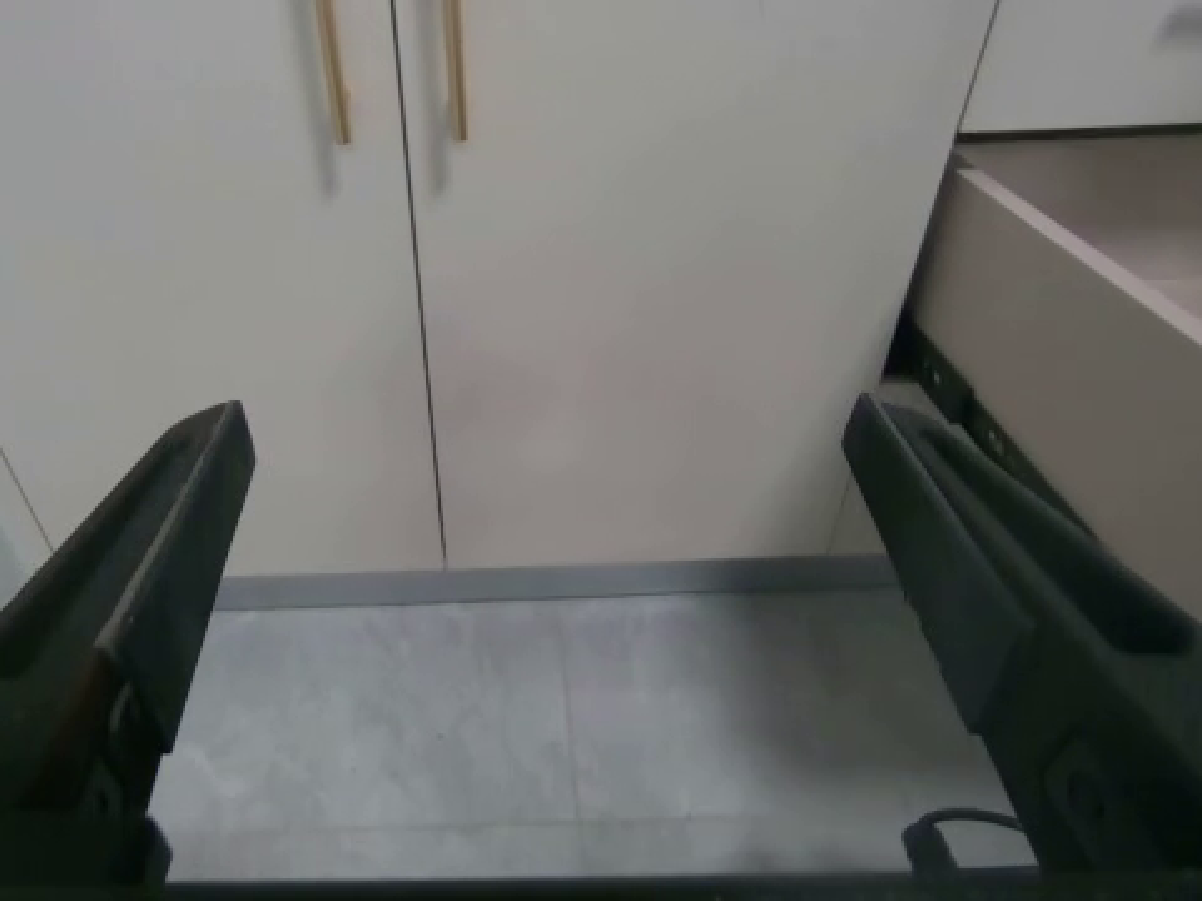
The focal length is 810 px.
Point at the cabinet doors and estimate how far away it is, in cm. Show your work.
Location: (444, 251)
Endpoints: (421, 282), (905, 282)
Span in the image = 905 - 421 = 484 px
Physical span ≈ 40.9 cm
Depth = focal length × physical span / span in the image = 810 × 40.9 / 484 = 68.4 cm
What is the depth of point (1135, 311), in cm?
47.2
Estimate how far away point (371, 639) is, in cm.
94.6
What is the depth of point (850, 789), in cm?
79.2
